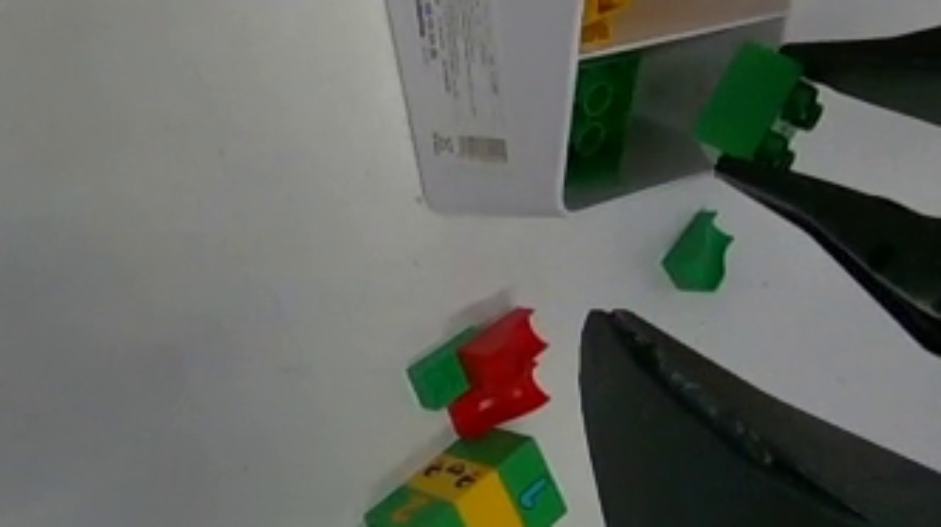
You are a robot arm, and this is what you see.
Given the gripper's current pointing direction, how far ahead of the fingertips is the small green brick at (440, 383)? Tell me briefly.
Roughly 12 cm ahead of the tips.
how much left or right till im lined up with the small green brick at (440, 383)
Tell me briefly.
That's 5 cm to the right.
